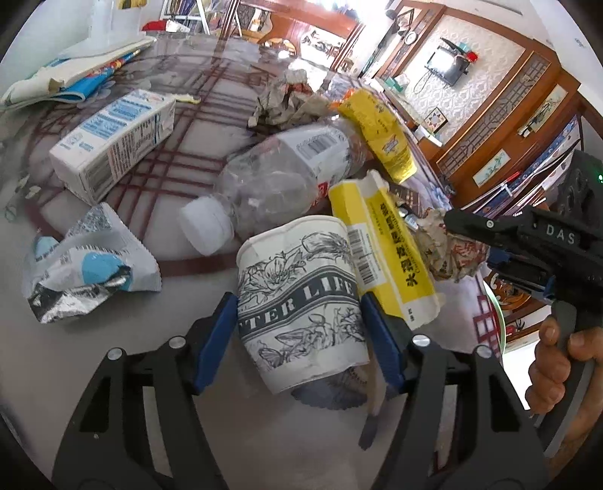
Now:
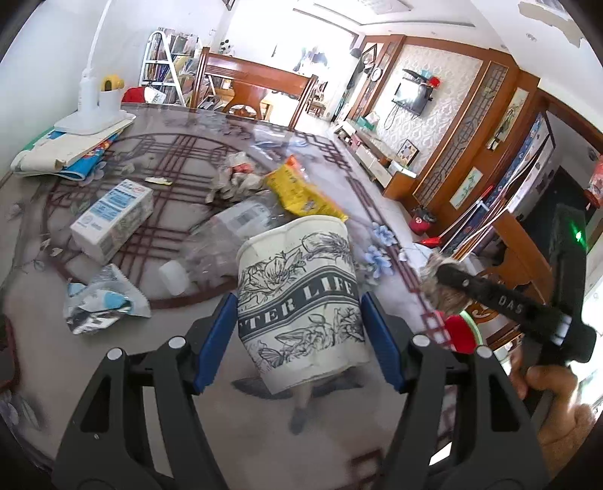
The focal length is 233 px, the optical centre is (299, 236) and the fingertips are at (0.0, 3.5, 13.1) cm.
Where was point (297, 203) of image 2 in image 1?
[380, 139]
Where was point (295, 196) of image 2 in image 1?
[381, 129]
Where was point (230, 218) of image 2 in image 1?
[299, 141]
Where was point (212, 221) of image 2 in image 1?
[266, 145]
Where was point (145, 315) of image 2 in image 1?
[151, 288]
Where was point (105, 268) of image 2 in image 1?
[92, 211]
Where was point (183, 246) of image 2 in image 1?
[223, 176]
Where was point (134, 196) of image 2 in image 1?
[148, 106]
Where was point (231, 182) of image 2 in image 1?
[288, 102]
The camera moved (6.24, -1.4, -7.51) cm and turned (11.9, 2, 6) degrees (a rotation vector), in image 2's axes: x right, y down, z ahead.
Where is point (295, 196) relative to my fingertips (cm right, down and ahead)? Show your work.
In image 1: (381, 129)
Lens distortion: too large to triangulate
Estimated depth ≈ 27.7 cm
Right of the camera = (x - centre x) * depth / focal length = (295 - 299) * 27.7 / 233 = -0.5 cm
Down from the camera = (y - centre y) * depth / focal length = (196 - 236) * 27.7 / 233 = -4.8 cm
From the fingertips = (right, down, depth) - fingertips = (-0.5, -4.8, 27.7) - (0.0, 3.5, 13.1) = (-0.5, -8.3, 14.6) cm
Between the fingers? no
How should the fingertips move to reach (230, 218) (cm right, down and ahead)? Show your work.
In image 1: (299, 141)
Lens distortion: small
With the camera's turn undone = (299, 141) rotated by (-11.9, -2, -6) degrees = (284, 194)
Disparity in x = 284 - 230 = 54 px
Pixels from centre = 284 - 299 = -15 px
Depth = (focal length * move right - pixels from centre * move ahead) / disparity = (233 * 6.24 - (-15) * (-7.51)) / 54 = (1453.92 - 112.65) / 54 = 1341.27 / 54 = 24.8 cm
Right of the camera ≈ -7.6 cm
Down from the camera ≈ -2.0 cm
From the fingertips = (right, down, depth) - fingertips = (-7.6, -2.0, 24.8) - (0.0, 3.5, 13.1) = (-7.6, -5.5, 11.7) cm
Between the fingers? no
